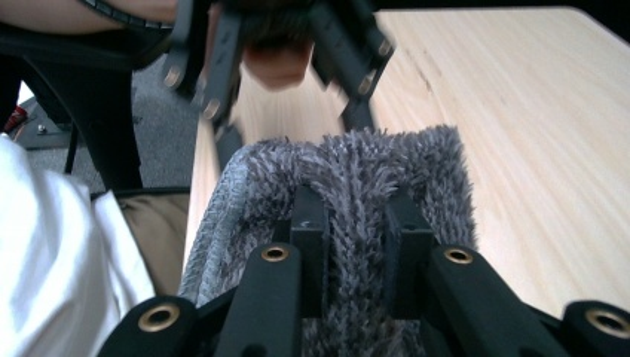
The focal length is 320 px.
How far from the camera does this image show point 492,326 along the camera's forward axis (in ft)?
0.166

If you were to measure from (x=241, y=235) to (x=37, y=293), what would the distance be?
24.4cm

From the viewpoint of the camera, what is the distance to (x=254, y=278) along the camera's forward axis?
0.061 meters

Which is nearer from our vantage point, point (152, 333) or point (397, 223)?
point (152, 333)

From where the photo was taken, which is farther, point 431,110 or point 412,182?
point 431,110

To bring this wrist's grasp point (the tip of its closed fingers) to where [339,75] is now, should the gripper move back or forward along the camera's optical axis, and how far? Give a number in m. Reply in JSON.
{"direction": "forward", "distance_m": 0.042}

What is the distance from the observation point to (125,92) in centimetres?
39.8

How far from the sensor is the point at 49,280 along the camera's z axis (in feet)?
0.805

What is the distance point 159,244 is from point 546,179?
14.98 inches

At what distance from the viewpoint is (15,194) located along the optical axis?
27.2cm

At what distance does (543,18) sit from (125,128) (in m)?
0.658

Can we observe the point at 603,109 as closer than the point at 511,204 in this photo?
No

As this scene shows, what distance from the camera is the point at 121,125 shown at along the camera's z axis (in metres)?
0.433

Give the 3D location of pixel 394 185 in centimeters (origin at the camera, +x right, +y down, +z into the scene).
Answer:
(2.2, 0.2, 8.9)

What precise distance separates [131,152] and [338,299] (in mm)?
489

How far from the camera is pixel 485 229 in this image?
0.265 m

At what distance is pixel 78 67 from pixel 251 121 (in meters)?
0.201

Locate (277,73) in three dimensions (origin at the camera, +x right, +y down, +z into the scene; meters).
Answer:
(-0.023, -0.064, 0.197)

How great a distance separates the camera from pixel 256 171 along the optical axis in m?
0.088

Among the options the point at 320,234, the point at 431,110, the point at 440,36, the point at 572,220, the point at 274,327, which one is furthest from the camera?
the point at 440,36

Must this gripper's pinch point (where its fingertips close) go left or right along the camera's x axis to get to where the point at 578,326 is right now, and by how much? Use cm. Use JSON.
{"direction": "right", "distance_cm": 3.6}

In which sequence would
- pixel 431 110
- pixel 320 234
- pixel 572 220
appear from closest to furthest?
1. pixel 320 234
2. pixel 572 220
3. pixel 431 110

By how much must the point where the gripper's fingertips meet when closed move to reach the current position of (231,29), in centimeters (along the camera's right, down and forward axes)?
(-4.7, -7.4, 3.4)

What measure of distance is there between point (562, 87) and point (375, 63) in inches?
14.70

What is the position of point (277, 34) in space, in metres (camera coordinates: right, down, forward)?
(-0.021, -0.080, 0.179)

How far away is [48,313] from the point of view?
0.227 meters

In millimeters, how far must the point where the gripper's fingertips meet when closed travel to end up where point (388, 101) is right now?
278
